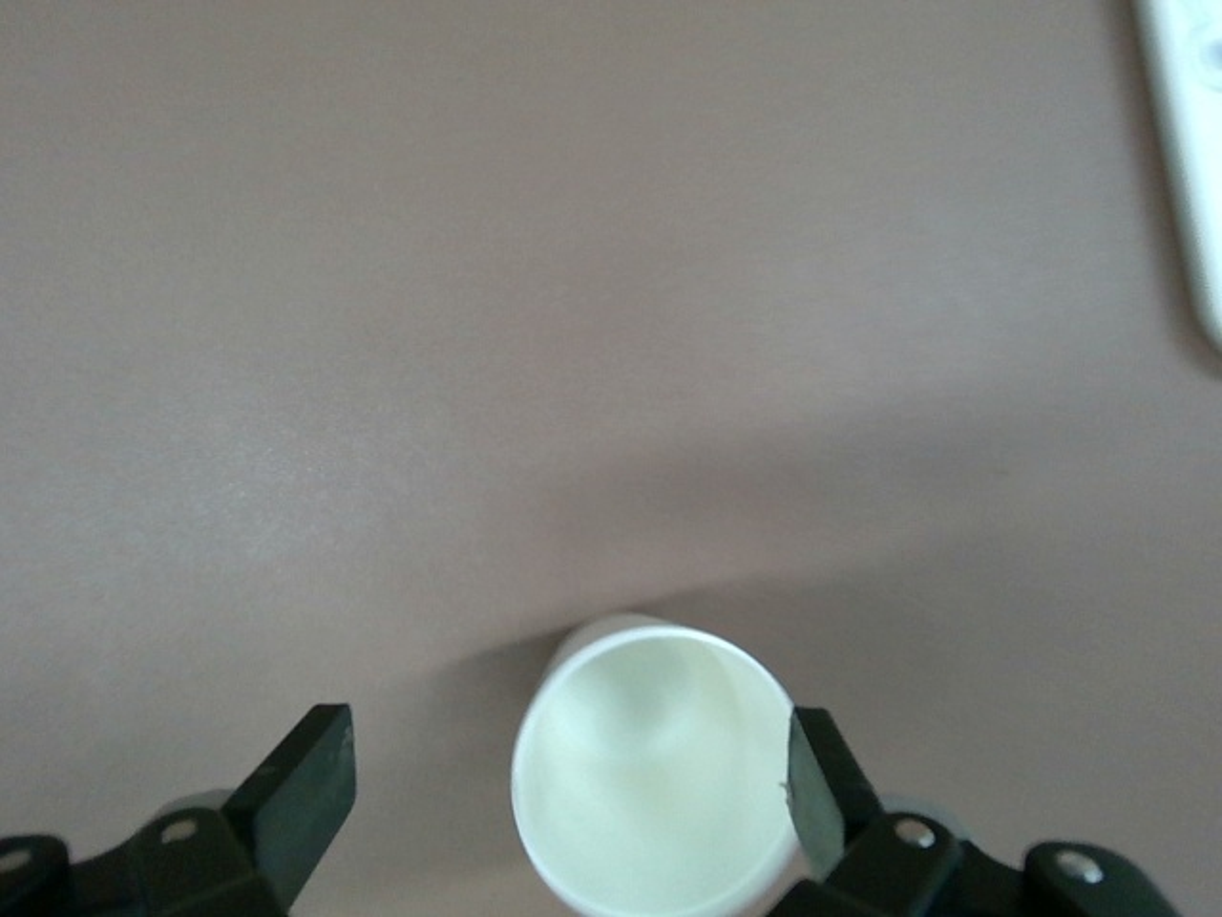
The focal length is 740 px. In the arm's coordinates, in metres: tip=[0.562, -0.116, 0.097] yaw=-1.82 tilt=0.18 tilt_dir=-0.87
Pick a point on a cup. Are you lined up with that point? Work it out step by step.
Cup: at (652, 753)
Spot straight below the gripper: (560, 661)
Gap right in the picture ~ 0.033 m
Gap up in the picture ~ -0.036 m
Picture right, in the arm's axes = (cos(yaw), sin(yaw)) = (cos(-1.82), sin(-1.82)) = (-0.247, -0.969)
Picture up, in the arm's axes = (-sin(yaw), cos(yaw)) = (0.969, -0.247)
Move = gap right * picture right + gap up * picture up = 0.033 * (-0.247, -0.969) + (-0.036) * (0.969, -0.247) = (-0.043, -0.023) m
Goal = tip + move = (0.562, -0.116) + (-0.043, -0.023) = (0.519, -0.139) m
Distance to move = sqrt((-0.043)**2 + (-0.023)**2) = 0.049 m
Lined up (within 0.02 m)? 0.049 >= 0.02, so no
